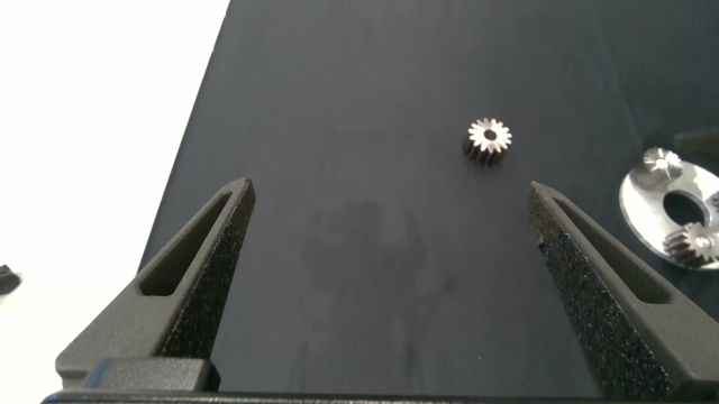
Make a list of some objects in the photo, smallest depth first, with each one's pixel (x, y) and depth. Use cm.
small metal gear: [694, 245], 36.1 cm
small metal gear: [658, 167], 40.7 cm
round metal plate: [643, 209], 41.3 cm
small metal gear: [488, 141], 42.1 cm

